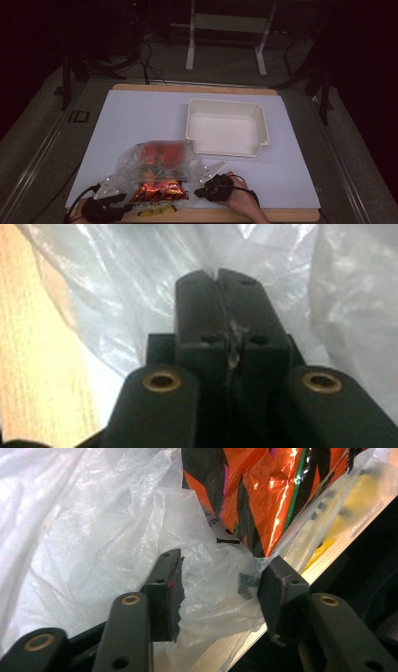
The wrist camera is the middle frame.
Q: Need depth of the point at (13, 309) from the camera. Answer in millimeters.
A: 152 mm
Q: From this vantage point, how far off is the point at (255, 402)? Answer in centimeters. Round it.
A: 8 cm
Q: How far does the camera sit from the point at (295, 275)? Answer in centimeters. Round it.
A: 13 cm
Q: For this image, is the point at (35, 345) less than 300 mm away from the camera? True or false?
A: true
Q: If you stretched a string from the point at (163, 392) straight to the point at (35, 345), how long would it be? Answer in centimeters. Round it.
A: 9 cm
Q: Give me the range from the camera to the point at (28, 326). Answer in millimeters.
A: 148 mm
